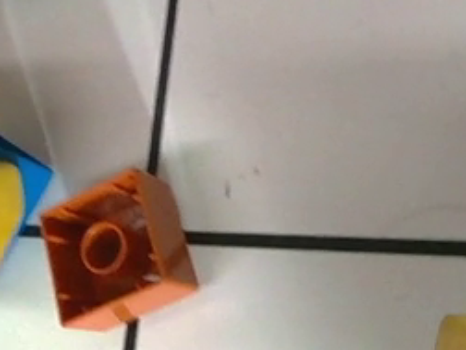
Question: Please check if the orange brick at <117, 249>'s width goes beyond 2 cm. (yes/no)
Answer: Yes.

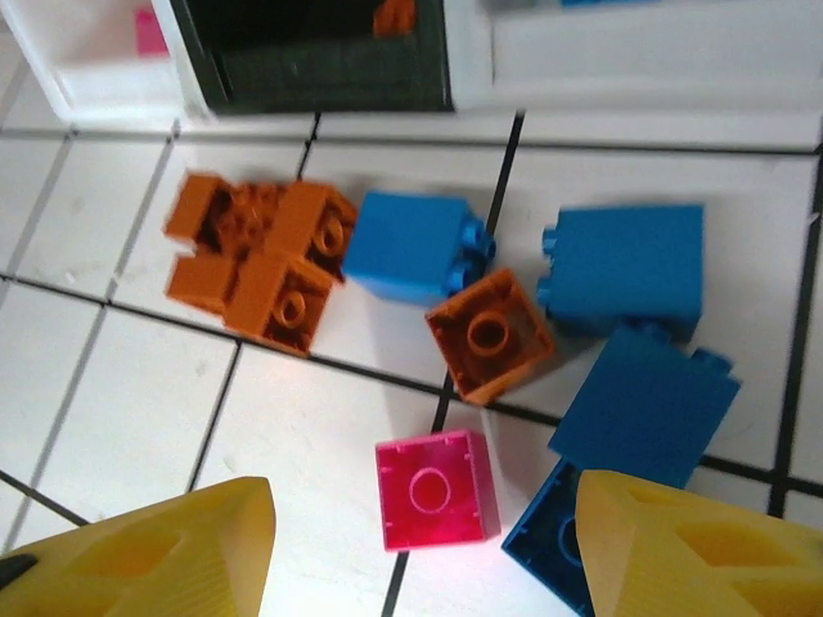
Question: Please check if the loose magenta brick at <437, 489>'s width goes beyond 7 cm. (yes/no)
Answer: No.

